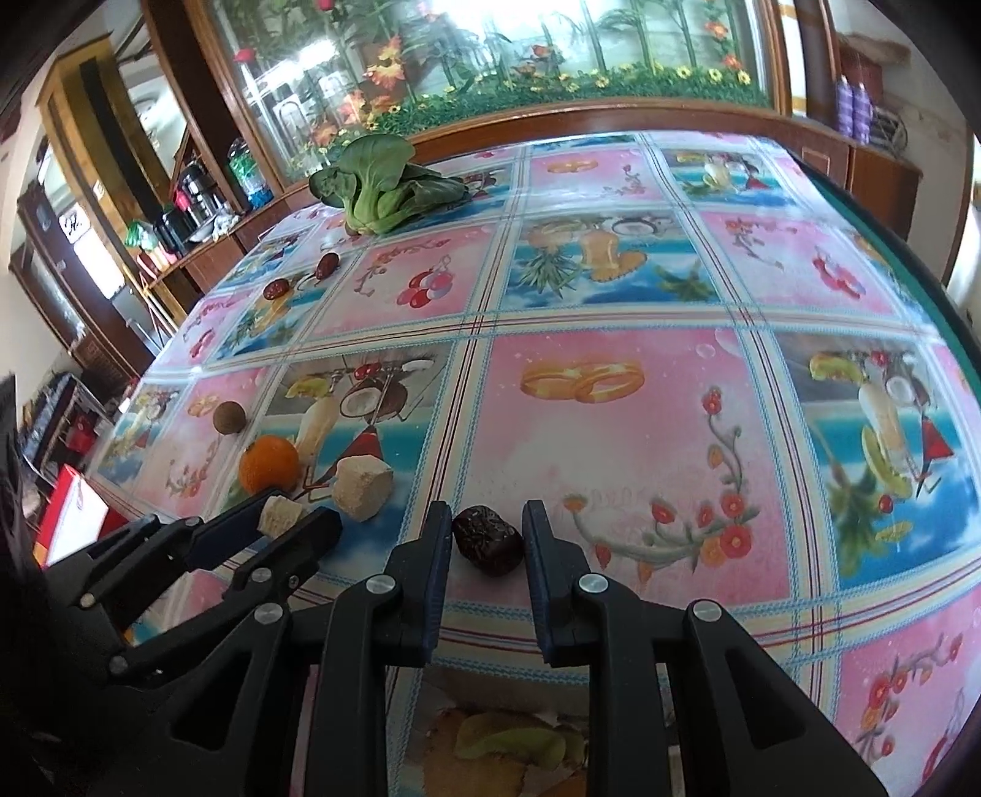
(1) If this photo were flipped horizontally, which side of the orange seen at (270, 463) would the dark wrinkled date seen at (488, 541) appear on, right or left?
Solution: left
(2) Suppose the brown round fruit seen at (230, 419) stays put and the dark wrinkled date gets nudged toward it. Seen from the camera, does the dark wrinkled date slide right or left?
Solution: left
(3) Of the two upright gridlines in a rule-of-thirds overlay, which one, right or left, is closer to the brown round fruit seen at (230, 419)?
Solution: left
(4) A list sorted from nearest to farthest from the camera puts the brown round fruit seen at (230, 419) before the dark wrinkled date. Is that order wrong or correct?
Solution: wrong
